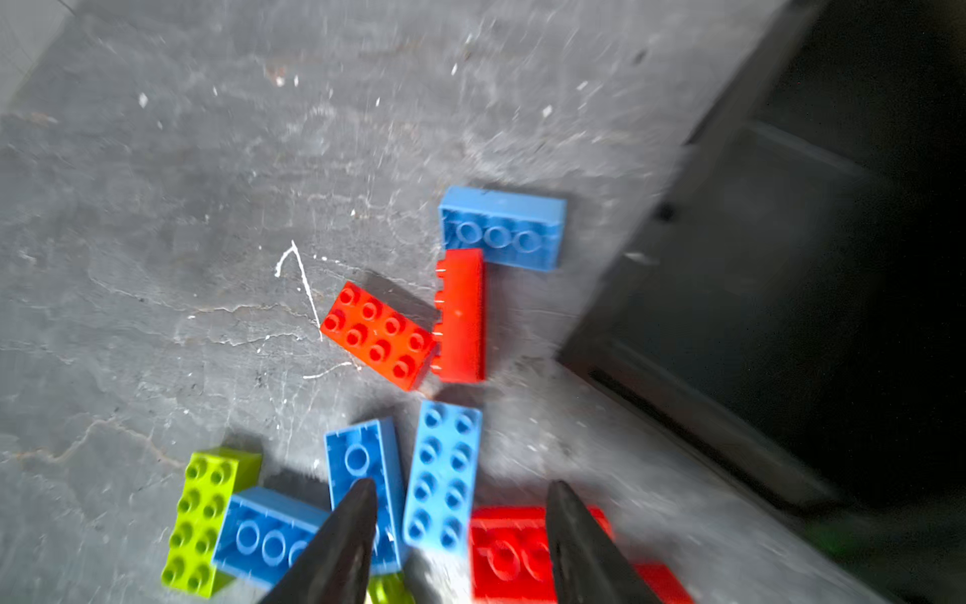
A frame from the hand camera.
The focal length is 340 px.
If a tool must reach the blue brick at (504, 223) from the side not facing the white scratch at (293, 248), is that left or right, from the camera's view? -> Right.
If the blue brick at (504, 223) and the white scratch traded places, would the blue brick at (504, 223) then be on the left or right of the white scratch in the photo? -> Left.
